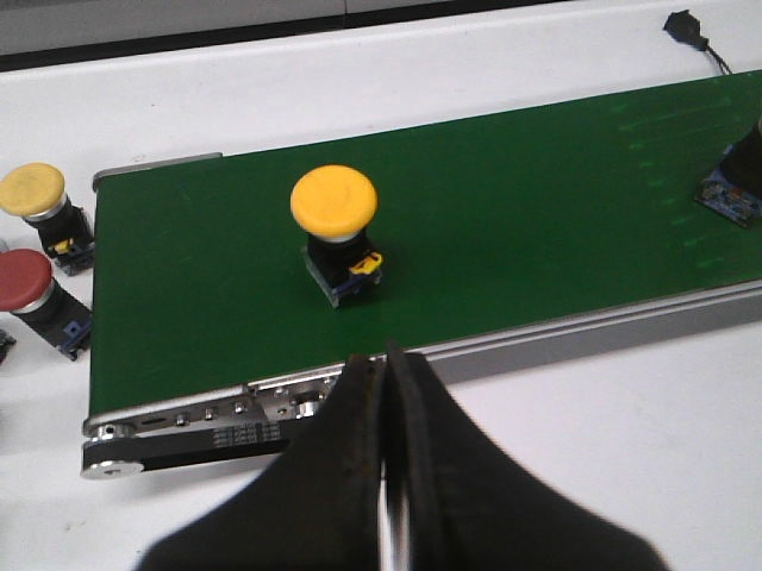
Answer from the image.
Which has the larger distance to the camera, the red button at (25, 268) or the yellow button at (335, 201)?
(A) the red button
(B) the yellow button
A
